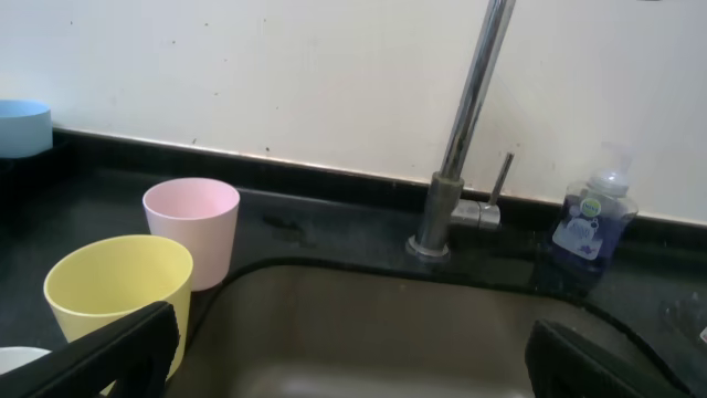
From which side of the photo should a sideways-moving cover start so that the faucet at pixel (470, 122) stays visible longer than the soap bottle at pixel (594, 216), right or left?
right
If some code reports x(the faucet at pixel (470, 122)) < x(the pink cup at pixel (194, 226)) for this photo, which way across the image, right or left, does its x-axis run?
left
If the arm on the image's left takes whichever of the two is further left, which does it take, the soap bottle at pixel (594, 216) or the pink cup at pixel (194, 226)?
the pink cup
